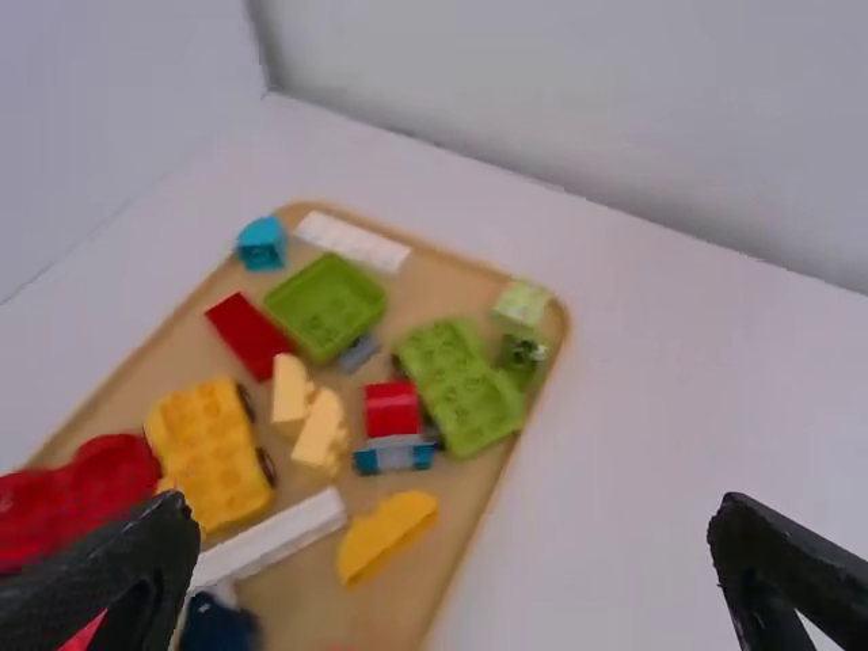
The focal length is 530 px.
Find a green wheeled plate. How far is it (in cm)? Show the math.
Location: (460, 385)
Endpoints: (430, 323), (497, 443)
Span in pixels = sqrt((497 - 430)^2 + (443 - 323)^2) = 137 px
True span: about 9.4 cm
Depth = focal length * true span / span in pixels = 530 * 9.4 / 137 = 36.4 cm
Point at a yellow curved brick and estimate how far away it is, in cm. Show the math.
Location: (384, 533)
Endpoints: (336, 566), (427, 494)
Span in pixels = sqrt((427 - 336)^2 + (566 - 494)^2) = 116 px
True span: about 6.0 cm
Depth = focal length * true span / span in pixels = 530 * 6.0 / 116 = 27.4 cm
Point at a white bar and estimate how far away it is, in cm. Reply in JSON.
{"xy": [271, 536], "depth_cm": 27.3}
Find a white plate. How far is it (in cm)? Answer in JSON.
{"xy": [353, 242], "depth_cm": 43.4}
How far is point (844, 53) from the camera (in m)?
0.341
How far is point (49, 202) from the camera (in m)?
0.406
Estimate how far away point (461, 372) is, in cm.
34.5
